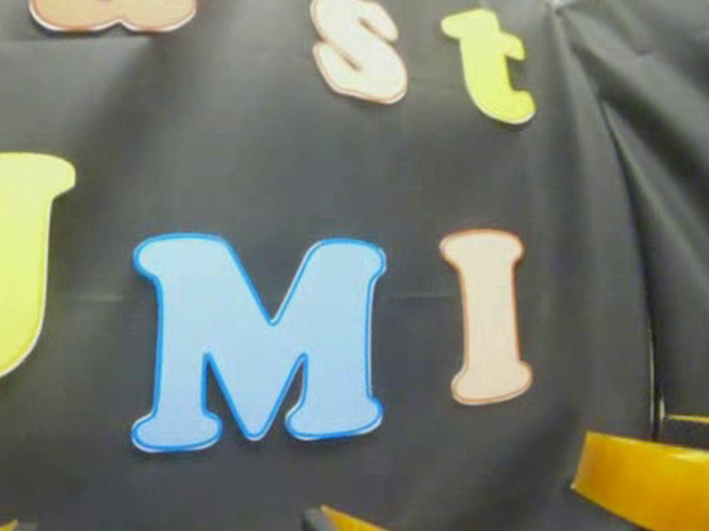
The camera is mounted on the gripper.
**Find which of the surface at (237,39) and the surface at (39,279) lies farther from the camera.**
The surface at (237,39).

**I need to know which of the surface at (459,254) and the surface at (238,285) is farther from the camera.**
The surface at (459,254).

**distance camera the surface at (2,242)**
About 60.0 cm.

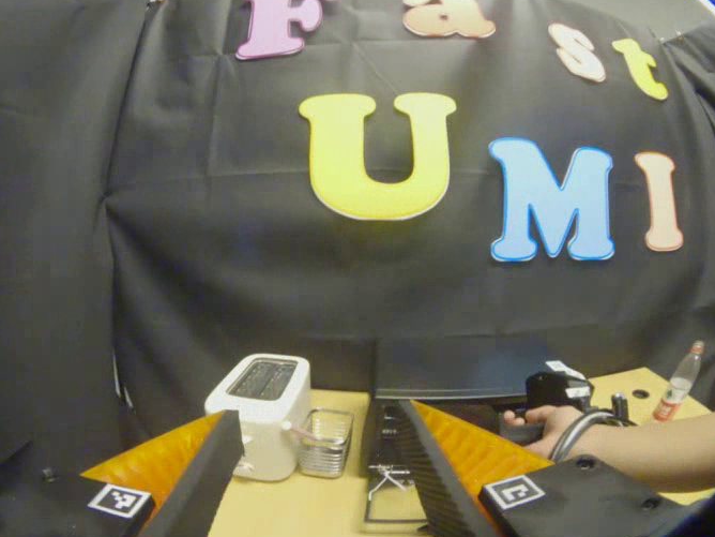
**Find which of the white toaster near (265,413) and the surface at (226,103) lies farther from the camera.**
The surface at (226,103).

**I need to know which of the surface at (302,225) and the surface at (554,351) is farther from the camera.**
The surface at (302,225).

**distance camera the surface at (353,293)**
About 75.4 cm.

